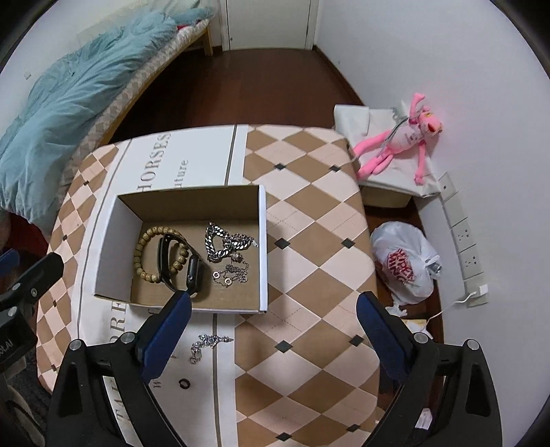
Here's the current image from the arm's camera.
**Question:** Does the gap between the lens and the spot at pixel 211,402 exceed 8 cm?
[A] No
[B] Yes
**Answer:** B

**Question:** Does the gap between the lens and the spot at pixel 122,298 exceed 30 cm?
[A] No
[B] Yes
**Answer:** A

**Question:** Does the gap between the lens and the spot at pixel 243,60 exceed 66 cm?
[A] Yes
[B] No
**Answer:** A

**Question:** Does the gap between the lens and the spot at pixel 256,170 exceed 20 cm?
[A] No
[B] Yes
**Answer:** B

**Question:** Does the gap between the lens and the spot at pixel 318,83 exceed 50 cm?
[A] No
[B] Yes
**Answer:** B

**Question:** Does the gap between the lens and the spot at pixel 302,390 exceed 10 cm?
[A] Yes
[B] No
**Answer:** A

